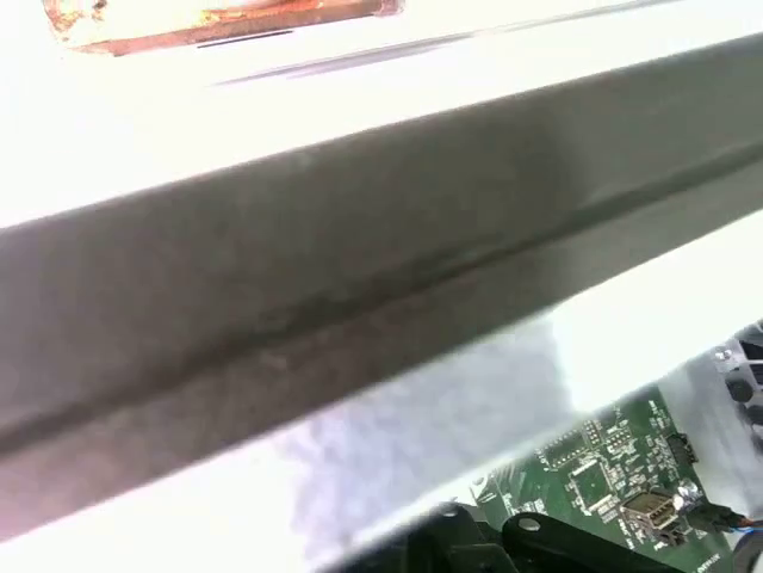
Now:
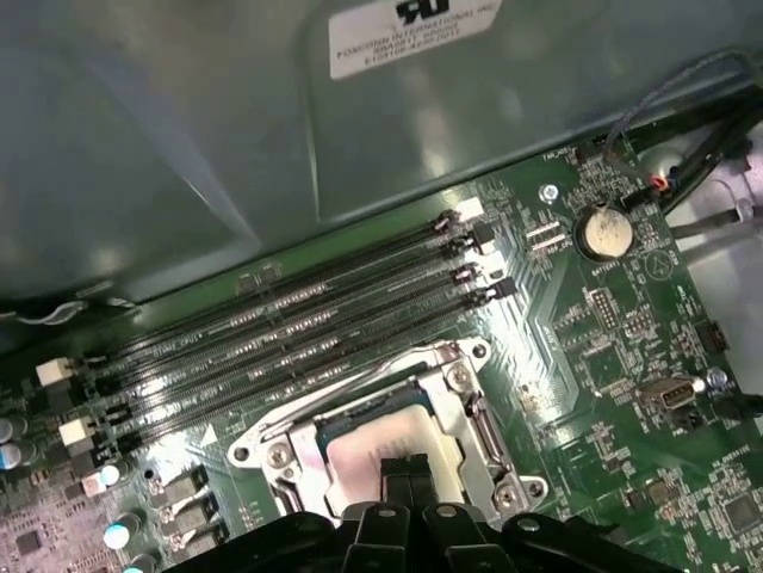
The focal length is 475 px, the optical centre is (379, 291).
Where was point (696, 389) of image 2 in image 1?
[677, 507]
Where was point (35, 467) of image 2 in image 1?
out of view
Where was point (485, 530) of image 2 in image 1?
on the gripper
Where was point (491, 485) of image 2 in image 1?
out of view
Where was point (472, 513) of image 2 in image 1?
on the gripper
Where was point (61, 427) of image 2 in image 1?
out of view
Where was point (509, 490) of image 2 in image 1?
out of view
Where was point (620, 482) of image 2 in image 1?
out of view
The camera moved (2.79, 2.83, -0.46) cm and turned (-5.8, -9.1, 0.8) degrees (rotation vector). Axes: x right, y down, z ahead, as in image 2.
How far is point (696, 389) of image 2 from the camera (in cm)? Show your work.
Same point in image 1: (677, 507)
Lens distortion: small
Corrected for the turn = (677, 507) rotated by (5.8, 9.1, -0.8) degrees = (782, 469)
Disparity in x = 782 - 696 = 86 px
Pixels from centre = 782 - 379 = 403 px
Depth = (focal length × move right - pixels from centre × move ahead) / disparity = (475 × 2.79 - 403 × (-0.46)) / 86 = (1325.25 - (-185.38)) / 86 = 1510.63 / 86 = 17.6 cm
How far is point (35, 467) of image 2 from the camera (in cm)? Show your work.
Same point in image 1: out of view, so can't triangulate
Depth by eye ≈ 16.0 cm
